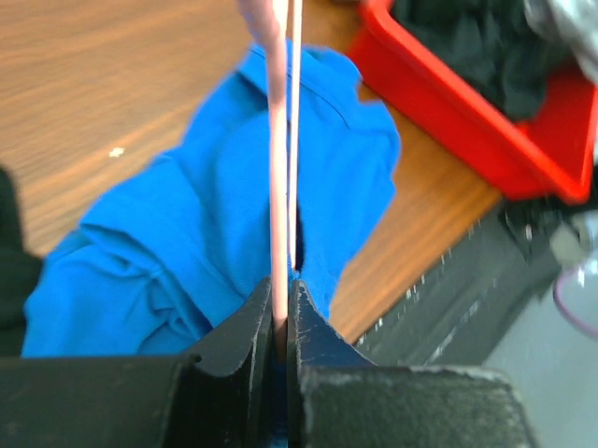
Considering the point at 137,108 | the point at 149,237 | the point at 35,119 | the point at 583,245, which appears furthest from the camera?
the point at 583,245

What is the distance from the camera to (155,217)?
0.679ft

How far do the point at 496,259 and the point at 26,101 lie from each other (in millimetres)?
443

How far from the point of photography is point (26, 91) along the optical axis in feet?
0.78

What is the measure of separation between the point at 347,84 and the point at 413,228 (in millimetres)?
152

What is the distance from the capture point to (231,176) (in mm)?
240

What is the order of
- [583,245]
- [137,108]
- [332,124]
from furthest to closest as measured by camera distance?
[583,245], [332,124], [137,108]

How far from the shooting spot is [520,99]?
42.1cm

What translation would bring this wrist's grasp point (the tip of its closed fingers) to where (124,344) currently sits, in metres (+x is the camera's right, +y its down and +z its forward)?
(-0.088, 0.039, 0.045)

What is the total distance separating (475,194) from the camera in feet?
1.33

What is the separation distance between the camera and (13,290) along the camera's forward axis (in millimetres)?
203

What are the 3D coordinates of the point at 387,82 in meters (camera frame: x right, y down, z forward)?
(0.077, -0.135, 0.339)

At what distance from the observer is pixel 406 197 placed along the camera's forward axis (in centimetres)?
36.2

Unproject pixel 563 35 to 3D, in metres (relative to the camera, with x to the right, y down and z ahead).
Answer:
(0.282, -0.210, 0.393)

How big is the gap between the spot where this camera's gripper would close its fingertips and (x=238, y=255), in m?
0.09

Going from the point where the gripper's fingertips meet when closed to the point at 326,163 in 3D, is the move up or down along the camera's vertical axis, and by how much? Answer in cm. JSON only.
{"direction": "up", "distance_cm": 7.5}

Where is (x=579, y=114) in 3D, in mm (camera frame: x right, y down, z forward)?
(311, -128, 407)

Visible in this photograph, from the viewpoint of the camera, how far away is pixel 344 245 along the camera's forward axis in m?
0.29

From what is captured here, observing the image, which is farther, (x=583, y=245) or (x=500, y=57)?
(x=583, y=245)

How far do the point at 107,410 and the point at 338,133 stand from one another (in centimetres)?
29.1

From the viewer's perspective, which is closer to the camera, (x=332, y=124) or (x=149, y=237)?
(x=149, y=237)

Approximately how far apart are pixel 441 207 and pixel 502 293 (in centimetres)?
11.8

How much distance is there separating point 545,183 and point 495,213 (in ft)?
0.21

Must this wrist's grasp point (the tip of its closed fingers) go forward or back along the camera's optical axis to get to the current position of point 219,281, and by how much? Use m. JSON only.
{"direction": "forward", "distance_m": 0.076}

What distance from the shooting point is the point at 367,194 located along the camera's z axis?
315 mm

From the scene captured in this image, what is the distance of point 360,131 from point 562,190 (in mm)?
217
